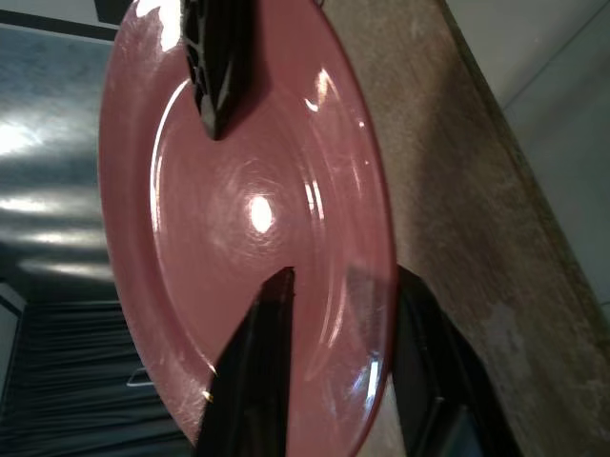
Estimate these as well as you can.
<question>In this image, is the pink plate located at 248,218 over 0.3m away from the camera? (yes/no)</question>
<answer>no</answer>
<question>Let me know the depth of the spot at pixel 318,140. Use m. Just the number.</question>
<answer>0.109</answer>
<question>What's the range from the camera to the spot at pixel 497,257 in m? Just the number.</question>
<answer>0.176</answer>
<question>Less than 0.29m between the lens and the spot at pixel 566,254? (yes/no)</question>
<answer>yes</answer>
